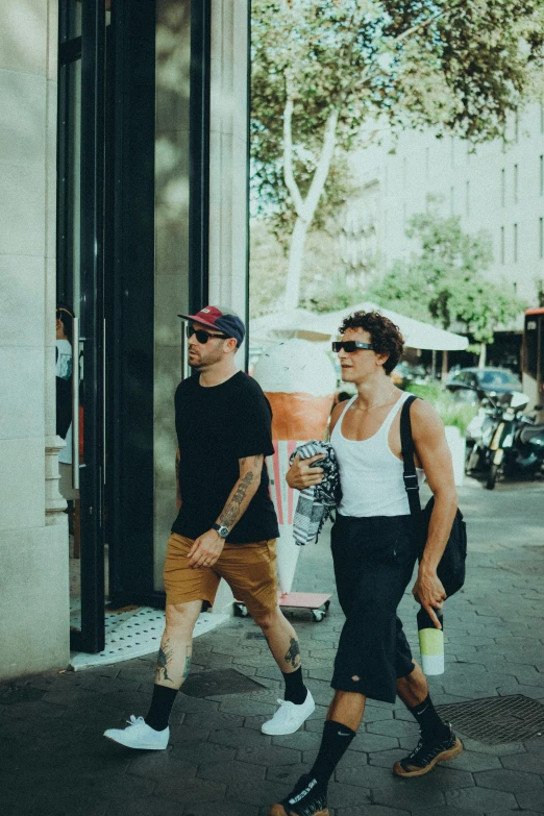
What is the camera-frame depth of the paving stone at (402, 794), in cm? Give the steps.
Opposite edges: (373, 795), (439, 795)
Real size across the line of sight ≈ 24.9 cm
Size in the image = 439 − 373 = 66 px
Focal length ≈ 990 px
Distance from the camera = focal length × real size / size in the image = 990 × 24.9 / 66 = 373.5 cm
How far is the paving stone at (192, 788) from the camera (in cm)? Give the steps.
Opposite edges: (170, 776), (224, 795)
Real size across the line of sight ≈ 21.5 cm
Size in the image = √((224 − 170)² + (795 − 776)²) = 57 px
Distance from the camera = focal length × real size / size in the image = 990 × 21.5 / 57 = 373.4 cm
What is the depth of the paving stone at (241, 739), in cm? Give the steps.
Opposite edges: (212, 733), (273, 741)
Real size across the line of sight ≈ 27.1 cm
Size in the image = √((273 − 212)² + (741 − 733)²) = 62 px
Distance from the camera = focal length × real size / size in the image = 990 × 27.1 / 62 = 432.7 cm
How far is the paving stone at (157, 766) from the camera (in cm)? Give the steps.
Opposite edges: (134, 758), (195, 773)
Real size across the line of sight ≈ 25.3 cm
Size in the image = √((195 − 134)² + (773 − 758)²) = 63 px
Distance from the camera = focal length × real size / size in the image = 990 × 25.3 / 63 = 397.6 cm
